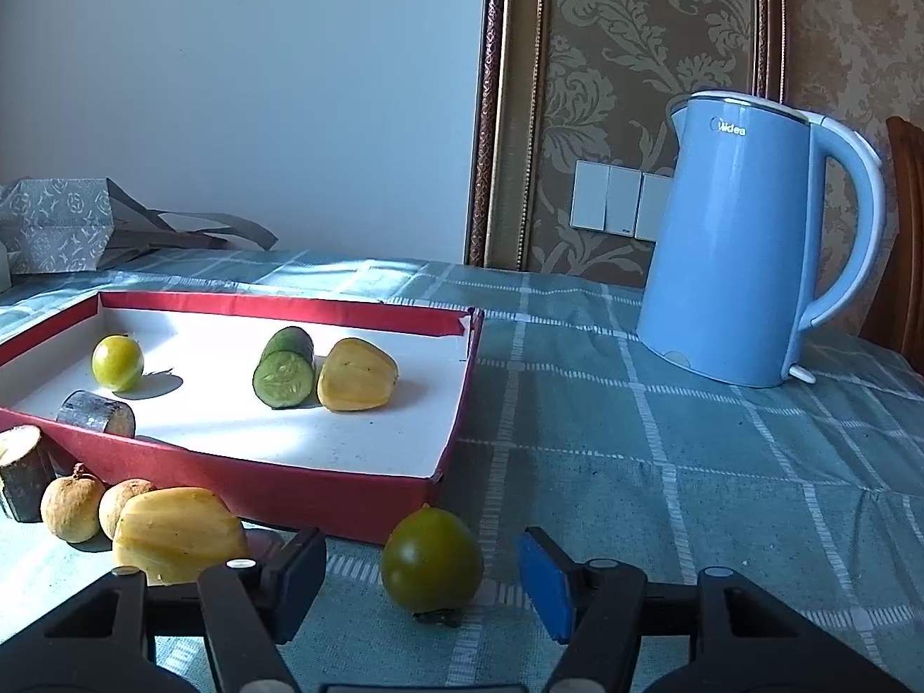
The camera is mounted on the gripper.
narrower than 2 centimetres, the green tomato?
no
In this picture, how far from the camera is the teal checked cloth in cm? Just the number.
25.4
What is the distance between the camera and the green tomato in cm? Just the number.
16.4
